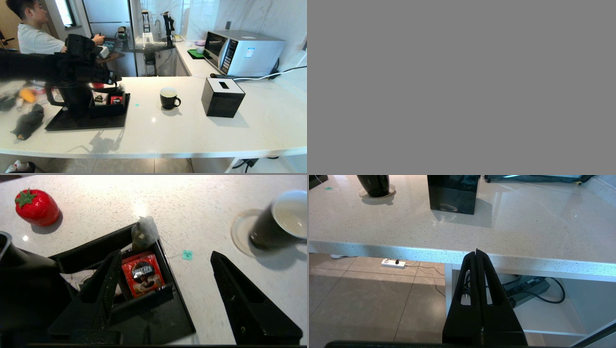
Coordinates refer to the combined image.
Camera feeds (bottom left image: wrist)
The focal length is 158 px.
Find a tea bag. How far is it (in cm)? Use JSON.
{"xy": [143, 232], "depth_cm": 24.2}
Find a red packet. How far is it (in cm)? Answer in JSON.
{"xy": [142, 273], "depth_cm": 29.2}
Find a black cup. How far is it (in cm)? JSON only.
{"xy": [280, 220], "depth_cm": 27.0}
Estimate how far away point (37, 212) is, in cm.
32.8
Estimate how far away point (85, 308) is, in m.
0.078
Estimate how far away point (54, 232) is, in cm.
37.5
